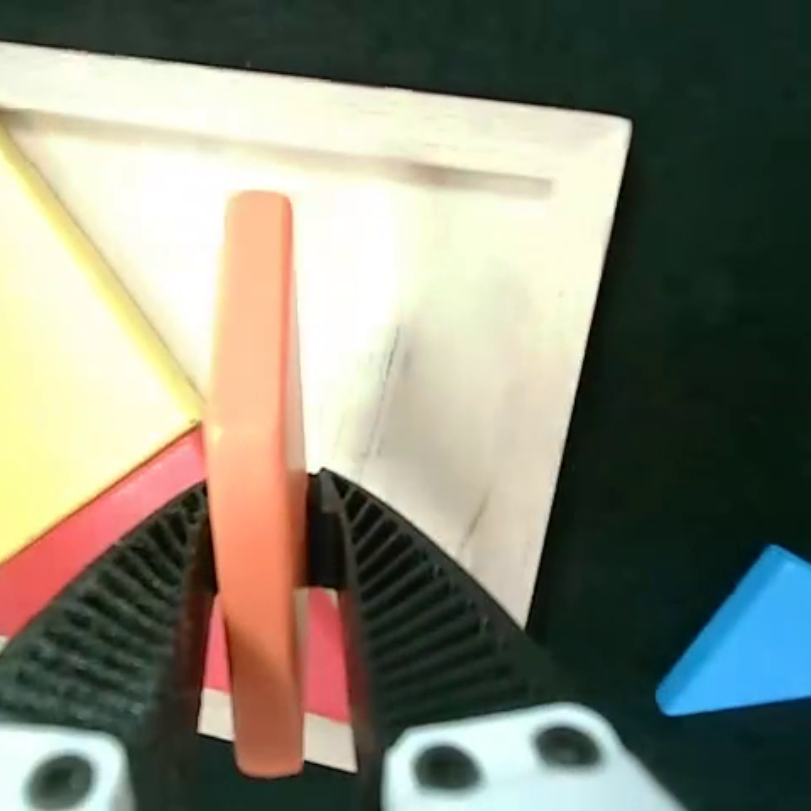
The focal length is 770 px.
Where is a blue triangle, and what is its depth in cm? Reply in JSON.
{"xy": [779, 634], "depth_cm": 13.2}
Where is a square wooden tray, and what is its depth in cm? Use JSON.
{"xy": [266, 100], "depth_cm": 13.3}
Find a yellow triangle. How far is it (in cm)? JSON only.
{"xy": [46, 408], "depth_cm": 14.8}
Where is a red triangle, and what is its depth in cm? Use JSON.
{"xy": [65, 553], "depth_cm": 15.4}
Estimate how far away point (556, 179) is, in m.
0.127
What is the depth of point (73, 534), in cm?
15.3
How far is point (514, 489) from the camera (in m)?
0.137
